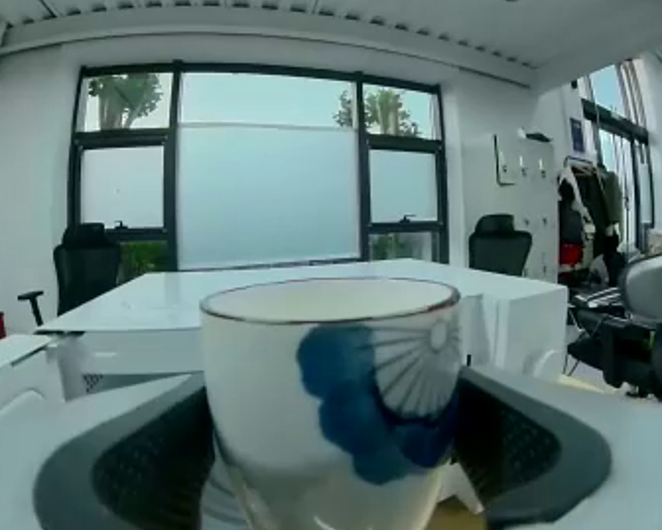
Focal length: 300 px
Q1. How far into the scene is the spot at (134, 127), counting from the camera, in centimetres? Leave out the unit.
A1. 208.4

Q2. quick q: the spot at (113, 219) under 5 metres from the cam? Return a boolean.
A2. True

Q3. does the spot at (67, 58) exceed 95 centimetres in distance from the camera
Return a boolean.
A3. True

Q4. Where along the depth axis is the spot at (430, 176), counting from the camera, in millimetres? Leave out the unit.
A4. 2846

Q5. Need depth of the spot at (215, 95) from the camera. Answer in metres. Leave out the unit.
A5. 2.231

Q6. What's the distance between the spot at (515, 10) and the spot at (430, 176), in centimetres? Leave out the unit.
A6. 173.7

